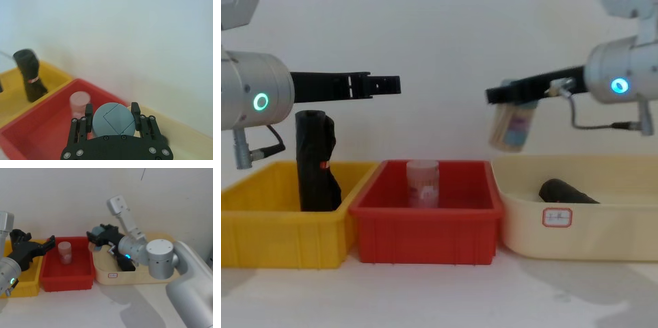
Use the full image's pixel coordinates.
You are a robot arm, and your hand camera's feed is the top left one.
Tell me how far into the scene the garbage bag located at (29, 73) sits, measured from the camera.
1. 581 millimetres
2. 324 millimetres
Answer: 2. 324 millimetres
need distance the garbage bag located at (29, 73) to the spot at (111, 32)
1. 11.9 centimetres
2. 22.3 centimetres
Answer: 2. 22.3 centimetres
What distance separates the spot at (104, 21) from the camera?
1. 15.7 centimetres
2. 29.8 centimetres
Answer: 2. 29.8 centimetres
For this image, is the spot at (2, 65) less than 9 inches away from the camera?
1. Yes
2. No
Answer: 2. No
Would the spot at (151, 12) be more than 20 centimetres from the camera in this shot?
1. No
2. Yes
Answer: 2. Yes
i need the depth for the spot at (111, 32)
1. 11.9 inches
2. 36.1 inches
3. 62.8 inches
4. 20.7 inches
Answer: 1. 11.9 inches
